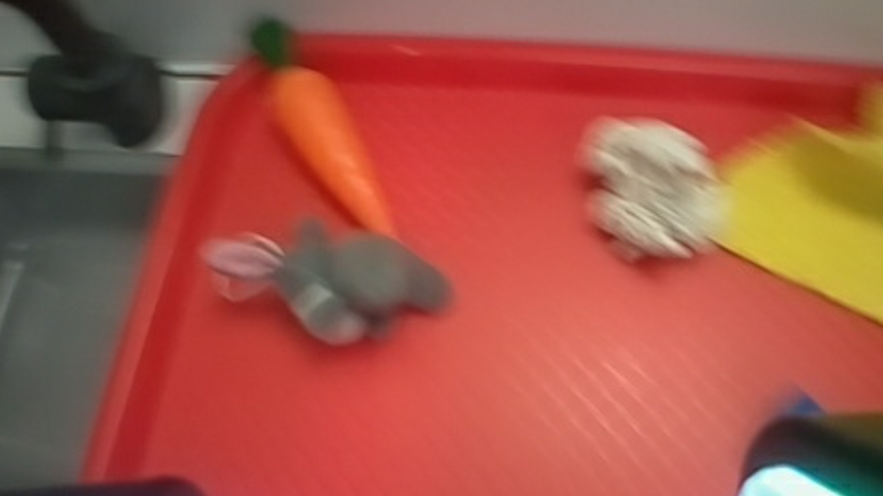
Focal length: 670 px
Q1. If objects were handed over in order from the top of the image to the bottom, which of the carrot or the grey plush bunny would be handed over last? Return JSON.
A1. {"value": "the grey plush bunny"}

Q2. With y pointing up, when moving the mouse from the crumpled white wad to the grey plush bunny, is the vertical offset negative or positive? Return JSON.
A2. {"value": "negative"}

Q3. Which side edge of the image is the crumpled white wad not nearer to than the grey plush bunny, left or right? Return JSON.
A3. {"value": "left"}

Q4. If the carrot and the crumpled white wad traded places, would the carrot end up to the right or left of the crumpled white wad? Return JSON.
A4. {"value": "right"}

